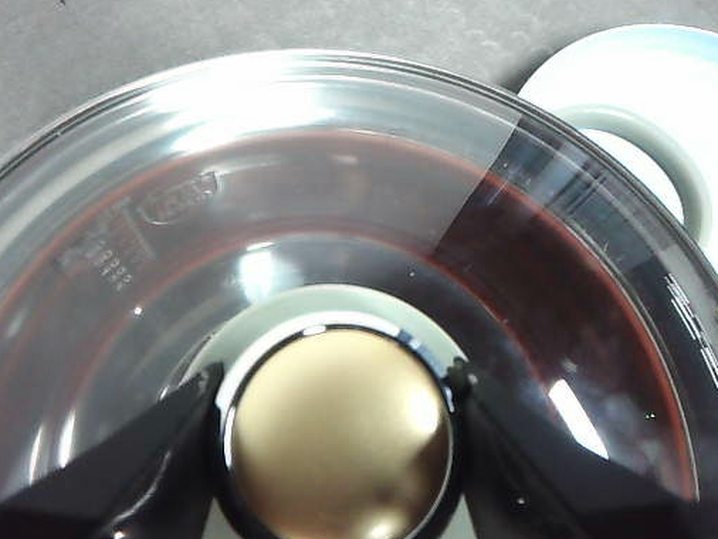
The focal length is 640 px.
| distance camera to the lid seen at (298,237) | 0.22 m. |
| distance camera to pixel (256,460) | 0.11 m. |
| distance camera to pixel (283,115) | 0.20 m. |
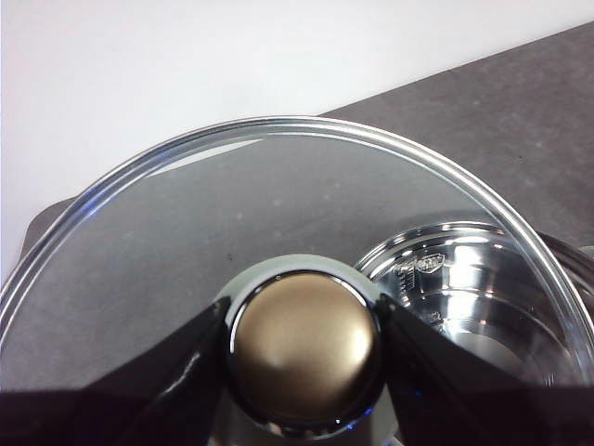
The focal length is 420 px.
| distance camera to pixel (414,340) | 0.10 m. |
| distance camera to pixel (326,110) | 0.83 m. |
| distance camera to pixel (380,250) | 0.39 m. |
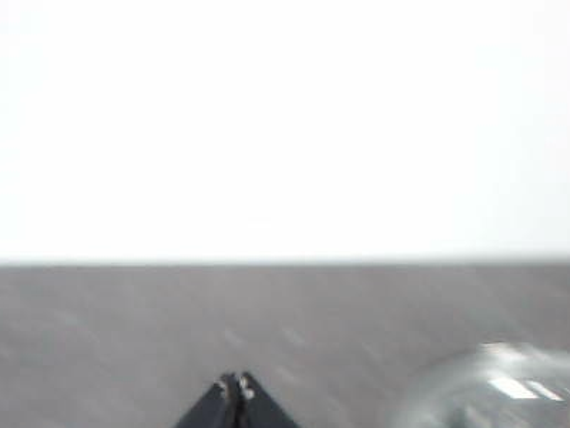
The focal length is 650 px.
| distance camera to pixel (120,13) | 0.74 m. |
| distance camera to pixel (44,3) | 0.72 m. |
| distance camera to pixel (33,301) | 0.73 m. |
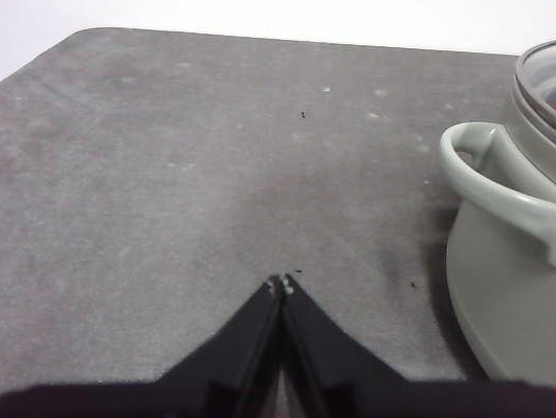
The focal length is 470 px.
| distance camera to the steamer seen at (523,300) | 0.20 m. |
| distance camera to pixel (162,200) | 0.36 m. |
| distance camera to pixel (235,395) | 0.07 m. |
